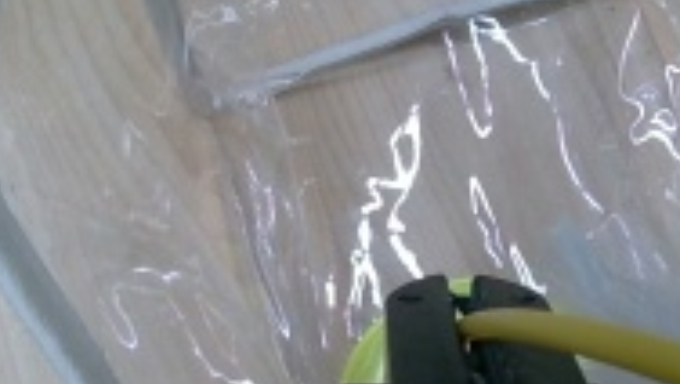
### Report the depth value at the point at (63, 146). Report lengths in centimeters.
33.4

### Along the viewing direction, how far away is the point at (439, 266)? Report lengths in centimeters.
32.2

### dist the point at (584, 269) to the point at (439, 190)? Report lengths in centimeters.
6.9

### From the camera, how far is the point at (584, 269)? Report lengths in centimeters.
32.2

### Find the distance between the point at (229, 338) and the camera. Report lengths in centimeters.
31.4

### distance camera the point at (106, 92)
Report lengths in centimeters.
34.1

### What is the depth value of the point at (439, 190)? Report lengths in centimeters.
33.0

